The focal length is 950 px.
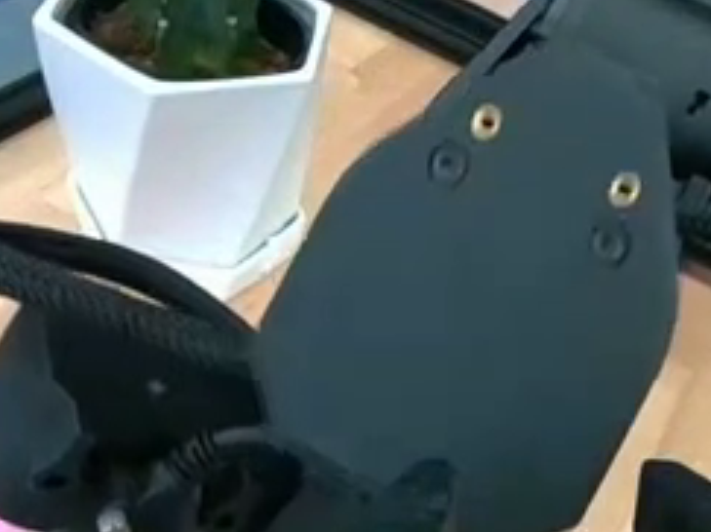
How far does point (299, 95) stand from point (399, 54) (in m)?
0.342

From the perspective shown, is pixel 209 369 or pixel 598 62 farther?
pixel 209 369

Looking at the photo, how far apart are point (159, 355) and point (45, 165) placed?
451mm

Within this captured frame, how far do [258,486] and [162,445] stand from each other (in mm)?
22

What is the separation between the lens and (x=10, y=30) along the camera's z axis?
2.419 m

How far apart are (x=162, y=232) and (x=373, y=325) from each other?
0.375 metres

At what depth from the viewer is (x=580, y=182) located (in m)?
0.139

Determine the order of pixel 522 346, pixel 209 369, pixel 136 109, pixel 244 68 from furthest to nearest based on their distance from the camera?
pixel 244 68, pixel 136 109, pixel 209 369, pixel 522 346

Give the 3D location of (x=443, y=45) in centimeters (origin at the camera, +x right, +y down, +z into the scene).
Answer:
(7.5, -18.1, 79.9)

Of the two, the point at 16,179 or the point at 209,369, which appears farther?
the point at 16,179

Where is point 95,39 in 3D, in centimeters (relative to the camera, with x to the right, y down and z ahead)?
(-12.2, -10.6, 47.7)

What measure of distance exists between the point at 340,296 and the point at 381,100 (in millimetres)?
596

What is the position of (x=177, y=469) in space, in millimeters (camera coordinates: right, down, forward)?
(-33, 38, 178)

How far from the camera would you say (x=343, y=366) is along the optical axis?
5.61 inches

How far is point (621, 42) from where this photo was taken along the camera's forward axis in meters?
0.217

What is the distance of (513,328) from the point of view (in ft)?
0.452

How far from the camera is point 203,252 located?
516 mm

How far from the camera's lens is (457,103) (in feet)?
0.473

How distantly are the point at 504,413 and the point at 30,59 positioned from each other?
238.3 cm

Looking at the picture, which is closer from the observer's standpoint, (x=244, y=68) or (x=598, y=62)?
(x=598, y=62)

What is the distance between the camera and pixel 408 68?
77.2cm

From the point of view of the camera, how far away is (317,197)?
2.053ft

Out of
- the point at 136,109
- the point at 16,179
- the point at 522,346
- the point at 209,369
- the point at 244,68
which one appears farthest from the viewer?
the point at 16,179
